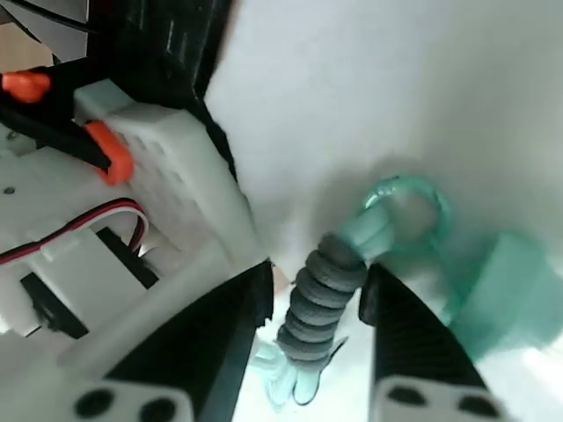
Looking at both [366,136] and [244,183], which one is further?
[244,183]

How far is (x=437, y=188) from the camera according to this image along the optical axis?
10.2cm

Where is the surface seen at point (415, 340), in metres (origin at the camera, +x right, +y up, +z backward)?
(0.029, -0.030, -0.092)

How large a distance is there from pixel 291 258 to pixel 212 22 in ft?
0.274

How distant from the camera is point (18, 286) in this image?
4.78 inches

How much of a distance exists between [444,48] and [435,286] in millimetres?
67

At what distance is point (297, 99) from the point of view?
0.370 ft

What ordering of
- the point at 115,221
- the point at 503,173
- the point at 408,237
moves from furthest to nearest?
the point at 115,221, the point at 408,237, the point at 503,173

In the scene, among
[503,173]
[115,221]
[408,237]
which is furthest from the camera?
[115,221]

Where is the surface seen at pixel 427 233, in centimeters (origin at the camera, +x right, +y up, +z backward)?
(3.8, -0.6, -11.1)

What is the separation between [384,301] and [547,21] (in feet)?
0.237

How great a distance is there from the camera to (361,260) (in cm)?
12.0

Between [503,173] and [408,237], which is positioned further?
[408,237]

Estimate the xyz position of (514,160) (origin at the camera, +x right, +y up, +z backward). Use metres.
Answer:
(0.049, 0.011, -0.088)

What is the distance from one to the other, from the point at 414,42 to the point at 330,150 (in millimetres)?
37

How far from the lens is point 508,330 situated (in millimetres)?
102

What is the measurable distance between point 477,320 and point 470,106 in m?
0.056

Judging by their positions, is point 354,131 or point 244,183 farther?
point 244,183

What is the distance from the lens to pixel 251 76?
0.117 metres

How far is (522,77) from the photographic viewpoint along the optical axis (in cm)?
8.0

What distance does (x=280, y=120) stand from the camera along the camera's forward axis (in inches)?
4.72

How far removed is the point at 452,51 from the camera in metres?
0.084
